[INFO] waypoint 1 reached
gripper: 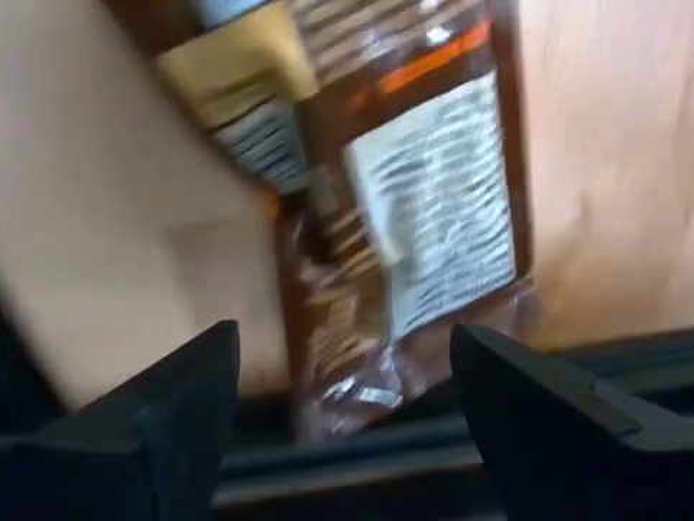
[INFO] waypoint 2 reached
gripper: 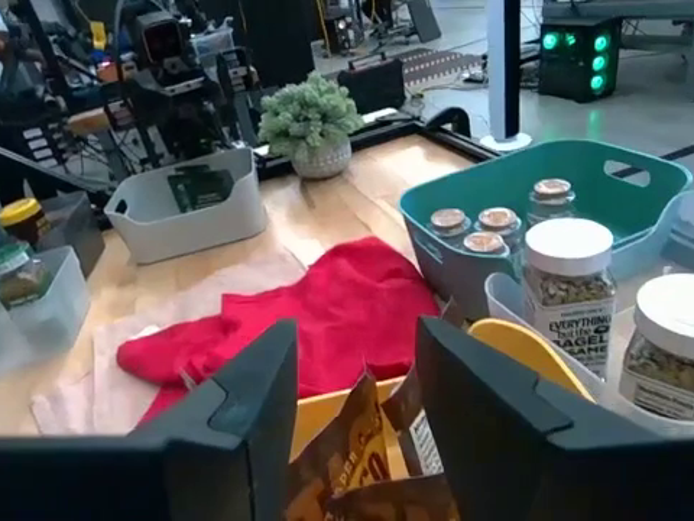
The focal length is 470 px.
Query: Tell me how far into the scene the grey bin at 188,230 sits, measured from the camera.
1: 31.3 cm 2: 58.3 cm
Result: 2: 58.3 cm
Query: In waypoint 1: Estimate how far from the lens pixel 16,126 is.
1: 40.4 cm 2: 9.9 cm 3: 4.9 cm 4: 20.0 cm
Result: 2: 9.9 cm
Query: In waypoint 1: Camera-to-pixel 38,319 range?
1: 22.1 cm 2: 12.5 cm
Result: 2: 12.5 cm
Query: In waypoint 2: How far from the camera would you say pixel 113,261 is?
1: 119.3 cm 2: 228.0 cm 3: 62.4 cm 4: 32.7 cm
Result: 3: 62.4 cm
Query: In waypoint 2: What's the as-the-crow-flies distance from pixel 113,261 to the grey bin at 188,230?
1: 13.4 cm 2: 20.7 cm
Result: 1: 13.4 cm
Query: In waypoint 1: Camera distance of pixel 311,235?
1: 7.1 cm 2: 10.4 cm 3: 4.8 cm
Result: 2: 10.4 cm
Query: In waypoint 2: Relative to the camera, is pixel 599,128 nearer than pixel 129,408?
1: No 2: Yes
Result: 1: No
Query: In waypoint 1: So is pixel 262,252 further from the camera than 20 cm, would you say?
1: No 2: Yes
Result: 1: No
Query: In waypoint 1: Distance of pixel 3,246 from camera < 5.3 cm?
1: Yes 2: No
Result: 2: No
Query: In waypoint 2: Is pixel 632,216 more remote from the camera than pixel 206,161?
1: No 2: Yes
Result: 1: No
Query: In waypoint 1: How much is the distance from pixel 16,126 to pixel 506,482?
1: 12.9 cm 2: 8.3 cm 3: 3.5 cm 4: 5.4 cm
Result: 1: 12.9 cm
